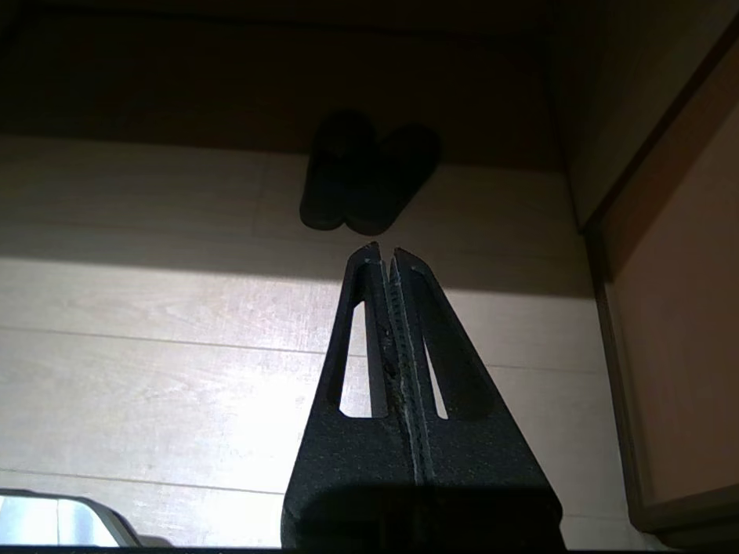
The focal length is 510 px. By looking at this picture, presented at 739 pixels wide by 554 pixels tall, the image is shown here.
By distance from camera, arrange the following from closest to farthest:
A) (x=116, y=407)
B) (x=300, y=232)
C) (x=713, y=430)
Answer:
(x=713, y=430) → (x=116, y=407) → (x=300, y=232)

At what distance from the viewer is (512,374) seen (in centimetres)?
74.3

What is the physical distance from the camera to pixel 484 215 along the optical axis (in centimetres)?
88.3

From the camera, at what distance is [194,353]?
0.727 m

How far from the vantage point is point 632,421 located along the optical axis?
0.684 m

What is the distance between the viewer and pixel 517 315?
79.2cm

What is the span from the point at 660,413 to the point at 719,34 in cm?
43.9

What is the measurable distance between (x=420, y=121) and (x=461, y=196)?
188mm

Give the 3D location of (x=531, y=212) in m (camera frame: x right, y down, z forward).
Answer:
(0.280, -0.111, 0.892)

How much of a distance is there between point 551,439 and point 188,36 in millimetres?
1041

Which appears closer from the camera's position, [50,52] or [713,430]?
[713,430]

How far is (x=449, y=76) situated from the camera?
3.444 ft

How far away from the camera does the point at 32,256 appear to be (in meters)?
0.788

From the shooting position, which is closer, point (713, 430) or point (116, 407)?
point (713, 430)

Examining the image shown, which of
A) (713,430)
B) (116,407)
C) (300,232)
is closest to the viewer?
(713,430)

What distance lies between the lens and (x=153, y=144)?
0.915m

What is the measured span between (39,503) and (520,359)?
61.3 cm

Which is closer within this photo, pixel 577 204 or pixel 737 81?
pixel 737 81

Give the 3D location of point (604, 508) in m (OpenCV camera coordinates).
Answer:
(0.302, 0.300, 0.659)

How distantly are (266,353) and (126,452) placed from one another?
22.5 centimetres

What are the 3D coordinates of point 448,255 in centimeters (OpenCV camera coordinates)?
(12.8, -3.6, 84.0)

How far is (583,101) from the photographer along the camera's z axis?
89.6 cm

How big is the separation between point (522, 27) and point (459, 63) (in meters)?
0.168
